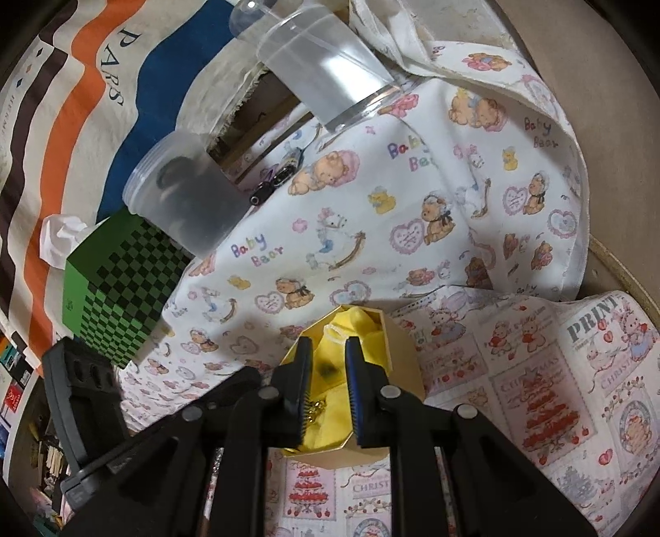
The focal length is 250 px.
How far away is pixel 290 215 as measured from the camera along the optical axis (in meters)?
0.162

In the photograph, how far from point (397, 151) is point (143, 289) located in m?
0.284

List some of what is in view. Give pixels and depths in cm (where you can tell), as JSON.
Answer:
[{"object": "green-and-black checkered box", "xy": [116, 285], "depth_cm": 20.1}, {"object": "trinket", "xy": [316, 409]}]

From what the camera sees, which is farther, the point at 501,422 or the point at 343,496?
the point at 343,496

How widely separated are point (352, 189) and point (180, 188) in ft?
0.458

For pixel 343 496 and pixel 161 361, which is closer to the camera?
pixel 343 496

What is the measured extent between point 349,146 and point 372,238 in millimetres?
65

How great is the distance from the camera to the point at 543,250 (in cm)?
17.8

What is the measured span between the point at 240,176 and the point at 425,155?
7.90 inches

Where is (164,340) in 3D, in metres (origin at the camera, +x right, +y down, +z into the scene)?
(-0.200, 0.076, 0.255)

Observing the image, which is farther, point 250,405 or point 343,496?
point 343,496

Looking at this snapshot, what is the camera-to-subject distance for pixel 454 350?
0.160 m

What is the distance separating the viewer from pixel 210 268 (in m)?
0.193

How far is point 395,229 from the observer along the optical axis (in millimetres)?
168

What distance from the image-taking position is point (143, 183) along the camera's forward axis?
159 mm

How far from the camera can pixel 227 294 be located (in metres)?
0.214

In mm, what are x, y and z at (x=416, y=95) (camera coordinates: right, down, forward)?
(52, -108, 114)

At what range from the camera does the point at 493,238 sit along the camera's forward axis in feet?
0.476
